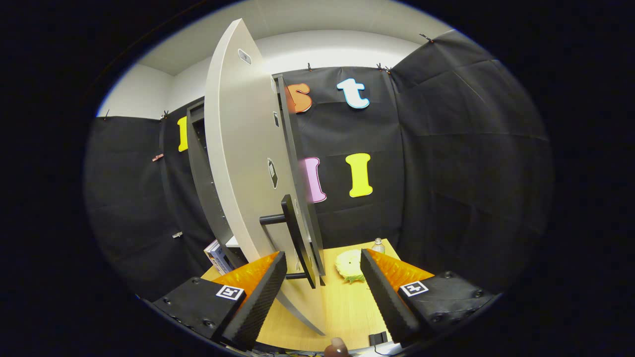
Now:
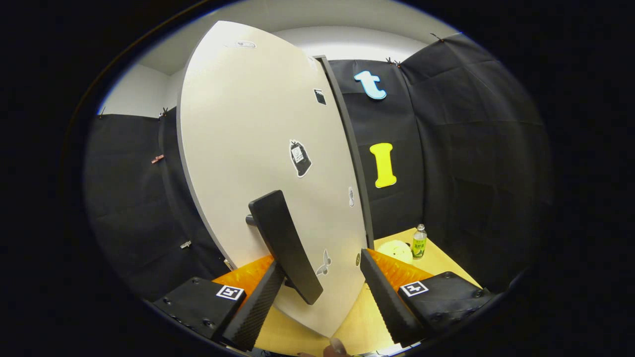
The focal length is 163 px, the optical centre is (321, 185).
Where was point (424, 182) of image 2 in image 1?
[404, 194]
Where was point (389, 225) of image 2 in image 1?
[364, 234]
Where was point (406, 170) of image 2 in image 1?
[386, 181]
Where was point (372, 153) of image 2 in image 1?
[347, 164]
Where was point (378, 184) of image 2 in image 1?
[352, 194]
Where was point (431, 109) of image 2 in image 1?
[416, 118]
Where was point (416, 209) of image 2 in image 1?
[395, 220]
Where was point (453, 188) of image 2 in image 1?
[432, 203]
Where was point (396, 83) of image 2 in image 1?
[383, 90]
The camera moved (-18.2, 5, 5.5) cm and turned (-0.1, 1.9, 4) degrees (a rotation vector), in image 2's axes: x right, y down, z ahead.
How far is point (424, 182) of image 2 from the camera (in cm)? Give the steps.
Match in image 1: (404, 194)
Lens distortion: too large to triangulate
Depth ~ 98.1 cm
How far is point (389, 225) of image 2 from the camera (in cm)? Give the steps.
Match in image 1: (364, 234)
Lens distortion: too large to triangulate
Depth ~ 103.2 cm
